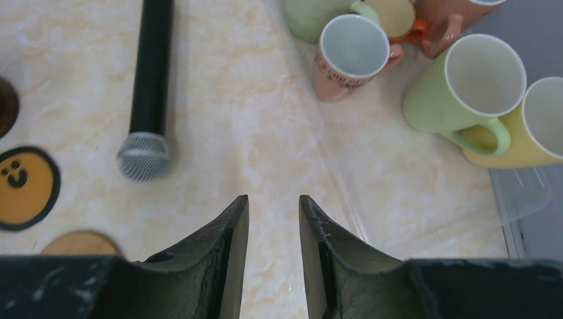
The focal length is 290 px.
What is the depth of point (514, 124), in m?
0.268
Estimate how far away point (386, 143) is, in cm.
35.5
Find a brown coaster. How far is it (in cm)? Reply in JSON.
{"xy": [85, 242], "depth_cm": 29.9}
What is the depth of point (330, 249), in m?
0.080
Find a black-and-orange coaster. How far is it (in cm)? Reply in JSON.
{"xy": [30, 174], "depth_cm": 31.0}
